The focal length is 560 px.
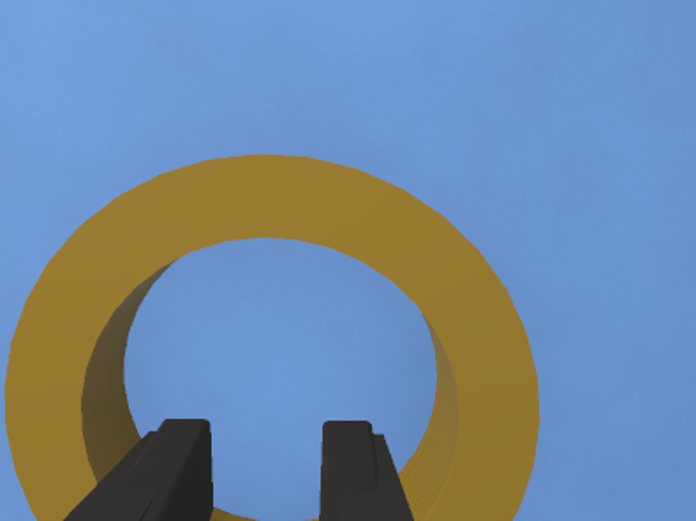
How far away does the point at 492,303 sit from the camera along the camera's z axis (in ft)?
0.35

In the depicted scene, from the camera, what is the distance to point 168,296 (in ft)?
0.42

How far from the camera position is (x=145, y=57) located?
120 millimetres

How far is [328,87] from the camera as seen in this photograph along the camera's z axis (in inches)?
4.85

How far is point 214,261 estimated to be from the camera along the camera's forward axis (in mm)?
129

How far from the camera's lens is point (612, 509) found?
14.3 centimetres

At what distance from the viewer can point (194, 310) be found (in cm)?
13.0

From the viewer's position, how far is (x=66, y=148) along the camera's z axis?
12.3 cm

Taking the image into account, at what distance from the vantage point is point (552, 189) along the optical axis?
129mm
